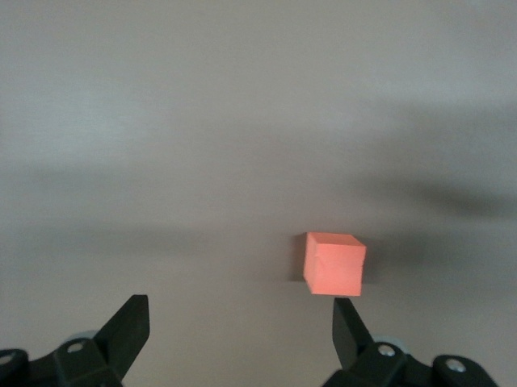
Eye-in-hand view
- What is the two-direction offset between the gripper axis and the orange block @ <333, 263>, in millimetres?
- The alignment correction needed for the orange block @ <333, 263> in gripper coordinates is 95 mm right and 34 mm down.
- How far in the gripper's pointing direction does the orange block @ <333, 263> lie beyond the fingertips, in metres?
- The forward distance from the fingertips along the approach axis to the orange block @ <333, 263> is 0.204 m.
